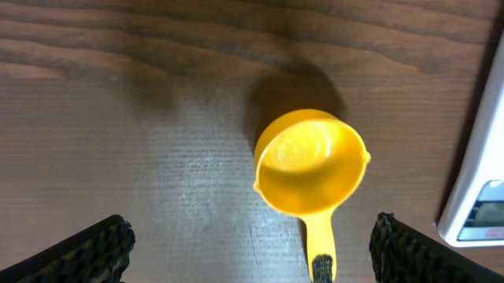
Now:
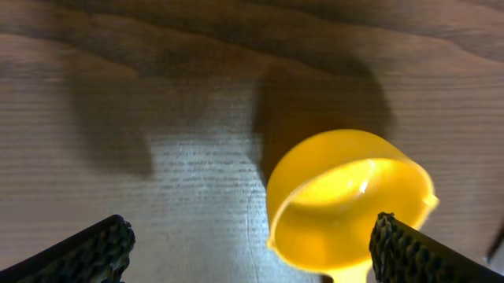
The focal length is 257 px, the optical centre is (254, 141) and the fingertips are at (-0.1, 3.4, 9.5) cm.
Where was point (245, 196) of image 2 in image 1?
[240, 164]
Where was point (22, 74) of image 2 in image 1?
[95, 75]
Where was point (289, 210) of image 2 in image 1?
[272, 171]
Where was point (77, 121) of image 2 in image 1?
[127, 106]
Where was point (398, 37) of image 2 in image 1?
[340, 50]
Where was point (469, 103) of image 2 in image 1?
[398, 95]
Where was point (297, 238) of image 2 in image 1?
[278, 192]
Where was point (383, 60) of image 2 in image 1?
[332, 65]
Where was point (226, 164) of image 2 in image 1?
[226, 139]
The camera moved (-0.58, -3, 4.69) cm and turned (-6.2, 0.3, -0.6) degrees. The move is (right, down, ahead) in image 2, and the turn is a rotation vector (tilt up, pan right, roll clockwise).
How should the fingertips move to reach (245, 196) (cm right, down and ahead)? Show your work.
In image 1: (240, 164)
Lens distortion: small
With the camera's turn undone = (240, 164) rotated by (6.2, -0.3, 0.6) degrees = (239, 136)
Shift in y = 136 - 196 = -60 px
Pixels from centre = 136 - 141 = -5 px
Depth = (focal length × move down - pixels from centre × move ahead) / shift = (257 × (-3) - (-5) × 4.69) / (-60) = (-771 - (-23.45)) / (-60) = -747.55 / (-60) = 12.5 cm
Right of the camera = (x - centre x) × depth / focal length = (245 - 254) × 12.5 / 257 = -0.4 cm
Down from the camera = (y - centre y) × depth / focal length = (196 - 141) × 12.5 / 257 = 2.7 cm
Offset = (right, down, depth) - fingertips = (-0.4, 2.7, 12.5) - (-0.1, 3.4, 9.5) = (-0.3, -0.7, 3.0) cm
Between the fingers? no
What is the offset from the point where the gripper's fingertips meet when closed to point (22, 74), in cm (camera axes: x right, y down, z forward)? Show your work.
In image 1: (95, 75)
Lens distortion: small
With the camera's turn undone = (95, 75) rotated by (6.2, -0.3, 0.6) degrees = (88, 42)
Shift in x = 88 - 22 = 66 px
Pixels from centre = 88 - 254 = -166 px
Depth = (focal length × move right - pixels from centre × move ahead) / shift = (257 × (-0.58) - (-166) × 4.69) / 66 = (-149.06 - (-778.54)) / 66 = 629.48 / 66 = 9.5 cm
Right of the camera = (x - centre x) × depth / focal length = (22 - 254) × 9.5 / 257 = -8.6 cm
Down from the camera = (y - centre y) × depth / focal length = (74 - 141) × 9.5 / 257 = -2.5 cm
Offset = (right, down, depth) - fingertips = (-8.6, -2.5, 9.5) - (-0.1, 3.4, 9.5) = (-8.5, -5.9, 0.0) cm
Between the fingers? no
